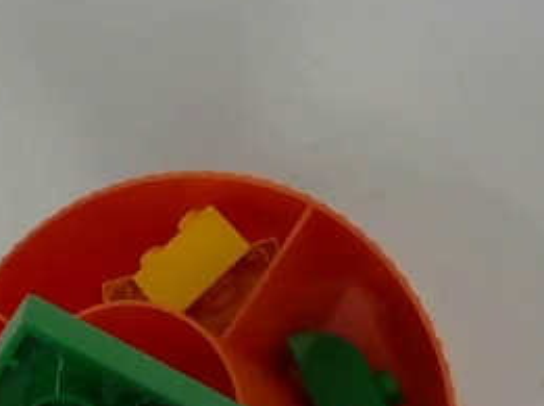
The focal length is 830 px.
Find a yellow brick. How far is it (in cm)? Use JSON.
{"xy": [180, 269], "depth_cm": 23.5}
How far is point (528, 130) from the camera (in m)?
0.29
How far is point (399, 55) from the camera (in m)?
0.31
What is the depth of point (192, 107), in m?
0.34
